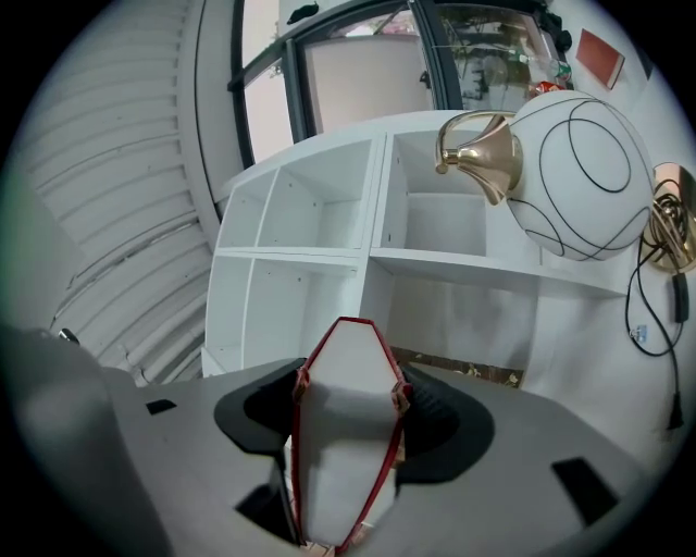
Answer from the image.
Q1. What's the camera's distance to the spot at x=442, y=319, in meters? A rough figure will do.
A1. Depth: 0.75 m.

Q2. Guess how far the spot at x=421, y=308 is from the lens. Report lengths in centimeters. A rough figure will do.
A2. 78 cm.

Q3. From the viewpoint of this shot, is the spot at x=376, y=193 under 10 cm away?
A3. Nope.

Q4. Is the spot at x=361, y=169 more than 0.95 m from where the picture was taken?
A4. Nope.

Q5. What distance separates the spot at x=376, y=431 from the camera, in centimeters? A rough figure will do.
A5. 7 cm, roughly.

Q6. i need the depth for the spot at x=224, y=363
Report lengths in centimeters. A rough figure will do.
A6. Roughly 48 cm.

